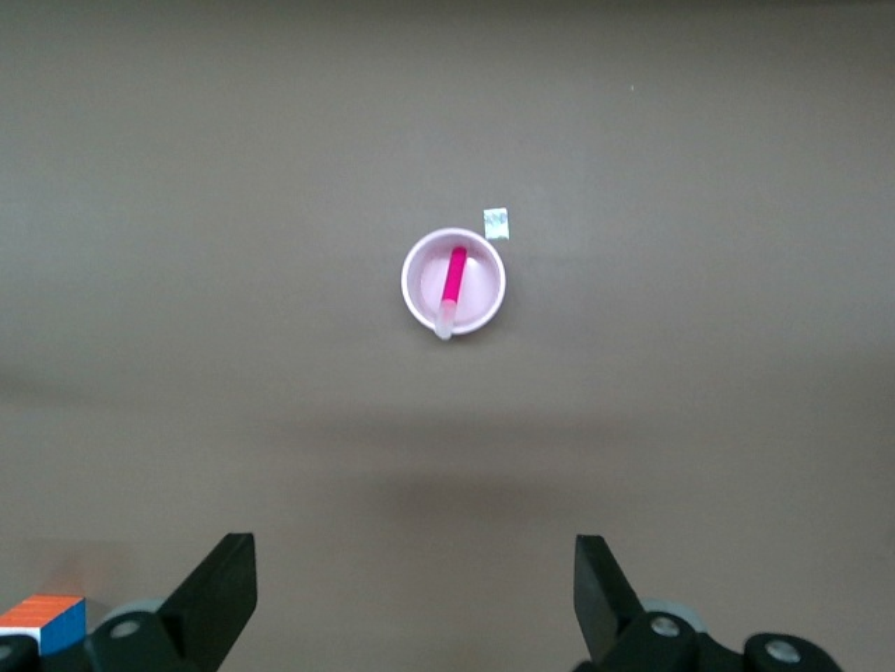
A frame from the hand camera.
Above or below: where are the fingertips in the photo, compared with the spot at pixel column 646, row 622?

The fingertips appear above the spot at pixel column 646, row 622 in the photo.

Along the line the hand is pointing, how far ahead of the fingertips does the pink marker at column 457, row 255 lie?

It's 375 mm.

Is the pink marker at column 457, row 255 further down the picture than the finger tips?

No.

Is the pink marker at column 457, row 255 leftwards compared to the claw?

No.

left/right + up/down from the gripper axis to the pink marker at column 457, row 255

The gripper should go 16 mm right and 114 mm up.

